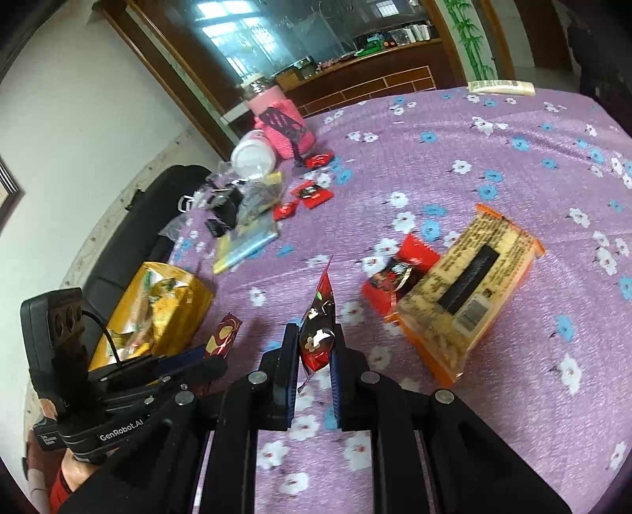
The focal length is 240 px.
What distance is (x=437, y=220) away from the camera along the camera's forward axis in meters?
0.19

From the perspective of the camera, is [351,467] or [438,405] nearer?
[438,405]

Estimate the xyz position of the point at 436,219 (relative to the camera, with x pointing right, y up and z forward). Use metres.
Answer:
(0.110, 0.043, 0.194)

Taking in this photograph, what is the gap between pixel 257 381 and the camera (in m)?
0.08

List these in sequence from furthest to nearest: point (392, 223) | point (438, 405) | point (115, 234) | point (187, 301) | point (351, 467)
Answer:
point (115, 234) → point (187, 301) → point (392, 223) → point (351, 467) → point (438, 405)

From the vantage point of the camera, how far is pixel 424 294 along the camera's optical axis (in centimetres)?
14.4

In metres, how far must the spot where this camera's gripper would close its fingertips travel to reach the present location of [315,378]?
0.06

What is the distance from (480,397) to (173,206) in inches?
55.50

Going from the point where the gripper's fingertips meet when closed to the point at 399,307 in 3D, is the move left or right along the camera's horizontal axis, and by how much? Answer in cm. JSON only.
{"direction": "right", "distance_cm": 5.6}

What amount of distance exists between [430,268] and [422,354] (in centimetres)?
6.1

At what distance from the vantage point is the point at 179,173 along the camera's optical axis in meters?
1.20

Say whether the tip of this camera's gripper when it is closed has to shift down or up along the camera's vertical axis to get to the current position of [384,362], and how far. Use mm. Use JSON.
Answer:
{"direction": "down", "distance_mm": 27}

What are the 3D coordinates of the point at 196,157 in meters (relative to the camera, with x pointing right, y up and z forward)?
(-0.838, 0.787, 1.479)

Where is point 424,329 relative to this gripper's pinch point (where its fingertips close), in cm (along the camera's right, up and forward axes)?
(6.8, -0.2, 0.7)

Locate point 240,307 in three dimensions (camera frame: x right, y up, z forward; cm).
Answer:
(-7.9, -4.3, 25.4)

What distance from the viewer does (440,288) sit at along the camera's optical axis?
140mm

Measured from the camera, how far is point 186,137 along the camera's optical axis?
1397 mm

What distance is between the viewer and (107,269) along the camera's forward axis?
34.52 inches

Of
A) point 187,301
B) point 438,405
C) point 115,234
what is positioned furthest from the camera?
point 115,234

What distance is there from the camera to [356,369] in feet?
0.28

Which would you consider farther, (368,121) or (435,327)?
(368,121)

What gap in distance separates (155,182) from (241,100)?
712 mm

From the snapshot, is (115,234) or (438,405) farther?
(115,234)

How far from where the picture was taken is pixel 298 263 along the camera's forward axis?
23.8 centimetres

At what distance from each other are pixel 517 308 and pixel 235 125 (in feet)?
4.87

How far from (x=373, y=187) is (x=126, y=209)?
146.0cm

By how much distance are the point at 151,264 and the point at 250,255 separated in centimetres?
22.6
